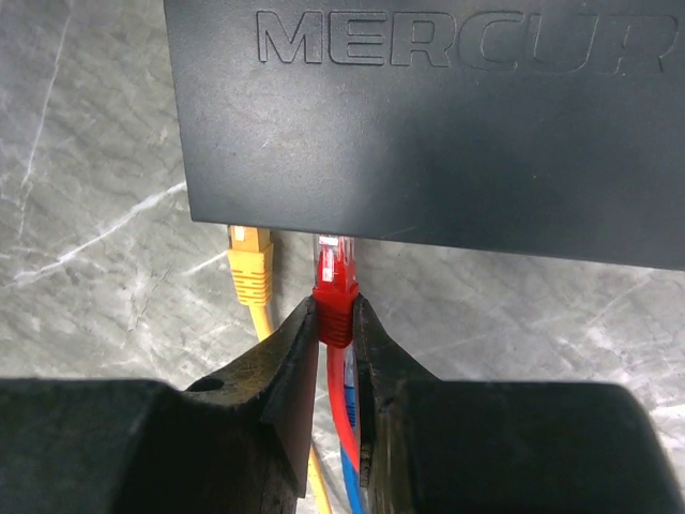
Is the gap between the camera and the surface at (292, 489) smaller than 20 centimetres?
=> yes
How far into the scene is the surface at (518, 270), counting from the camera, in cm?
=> 13.8
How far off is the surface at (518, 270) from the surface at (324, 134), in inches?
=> 3.1
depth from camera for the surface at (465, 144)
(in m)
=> 0.097
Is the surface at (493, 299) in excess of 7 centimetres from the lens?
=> yes
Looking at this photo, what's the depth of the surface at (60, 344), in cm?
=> 19.9
